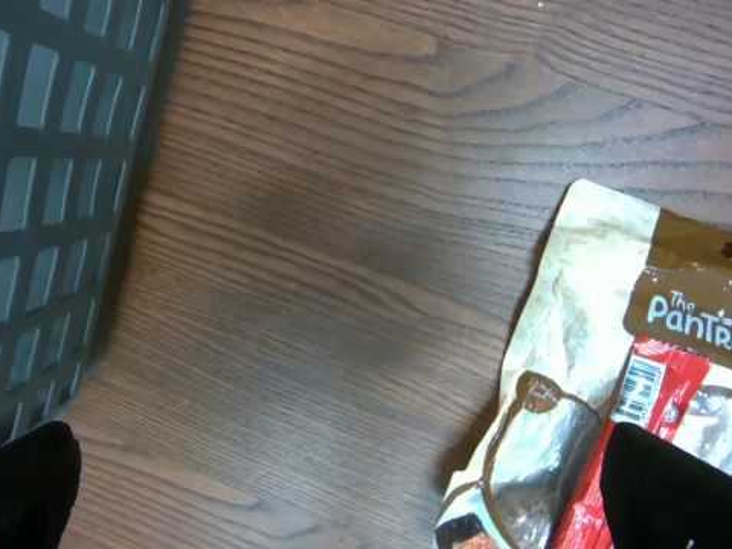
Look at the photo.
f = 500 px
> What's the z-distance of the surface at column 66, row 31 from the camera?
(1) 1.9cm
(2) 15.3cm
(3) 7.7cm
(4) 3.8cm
2
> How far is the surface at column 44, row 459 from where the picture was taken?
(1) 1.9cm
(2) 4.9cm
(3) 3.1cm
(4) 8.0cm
4
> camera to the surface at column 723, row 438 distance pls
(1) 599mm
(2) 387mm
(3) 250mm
3
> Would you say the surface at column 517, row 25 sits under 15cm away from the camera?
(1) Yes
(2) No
2
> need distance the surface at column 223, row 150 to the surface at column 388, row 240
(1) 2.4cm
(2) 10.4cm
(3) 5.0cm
2
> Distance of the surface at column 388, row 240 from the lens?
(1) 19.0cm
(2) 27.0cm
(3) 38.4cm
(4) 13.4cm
2
